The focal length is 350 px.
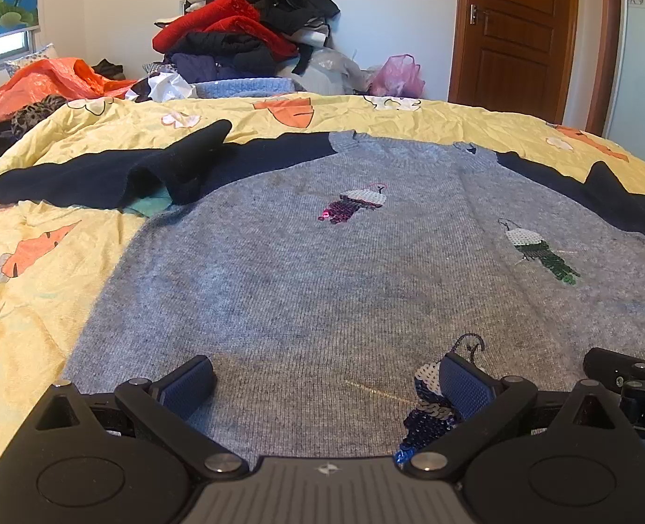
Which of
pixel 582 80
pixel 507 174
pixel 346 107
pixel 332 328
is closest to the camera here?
pixel 332 328

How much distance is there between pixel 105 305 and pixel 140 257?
0.135ft

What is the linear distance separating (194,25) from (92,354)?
168.4cm

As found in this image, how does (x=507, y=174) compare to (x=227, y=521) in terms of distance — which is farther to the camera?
(x=507, y=174)

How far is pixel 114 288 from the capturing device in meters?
0.175

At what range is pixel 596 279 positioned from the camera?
0.187m

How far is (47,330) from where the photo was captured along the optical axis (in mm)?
152

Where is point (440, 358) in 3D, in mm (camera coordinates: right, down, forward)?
(52, 42, 145)

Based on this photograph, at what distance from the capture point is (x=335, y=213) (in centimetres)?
24.7

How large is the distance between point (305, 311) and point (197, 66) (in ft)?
5.024

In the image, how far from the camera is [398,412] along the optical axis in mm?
125

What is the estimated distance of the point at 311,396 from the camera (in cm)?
13.0

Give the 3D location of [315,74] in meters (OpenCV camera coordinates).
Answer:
(-0.035, -0.941, 1.581)

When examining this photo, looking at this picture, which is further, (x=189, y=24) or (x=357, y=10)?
(x=357, y=10)

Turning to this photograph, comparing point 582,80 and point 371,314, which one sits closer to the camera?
point 371,314

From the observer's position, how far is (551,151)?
0.420 m

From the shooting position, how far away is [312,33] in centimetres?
154.2

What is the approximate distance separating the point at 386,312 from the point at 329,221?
0.093 m

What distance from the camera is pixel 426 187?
29.1 cm

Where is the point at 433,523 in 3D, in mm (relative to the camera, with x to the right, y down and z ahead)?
(17, 39, 40)

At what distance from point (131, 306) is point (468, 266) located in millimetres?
190

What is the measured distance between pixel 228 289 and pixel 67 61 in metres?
0.911

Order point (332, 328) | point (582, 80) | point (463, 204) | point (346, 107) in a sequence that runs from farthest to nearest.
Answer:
point (582, 80), point (346, 107), point (463, 204), point (332, 328)
